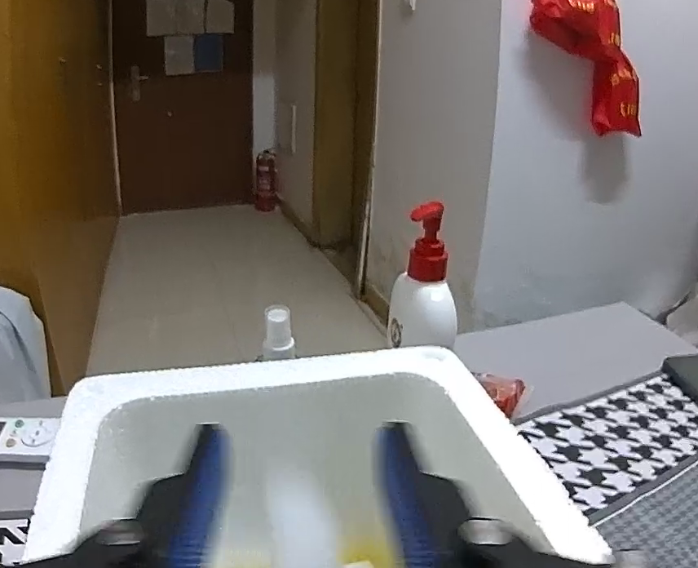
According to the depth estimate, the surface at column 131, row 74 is 318.3 centimetres from the camera.
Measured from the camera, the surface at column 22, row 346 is 105.3 centimetres away.
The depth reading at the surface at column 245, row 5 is 327.0 centimetres.
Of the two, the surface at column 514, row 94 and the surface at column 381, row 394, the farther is the surface at column 514, row 94.
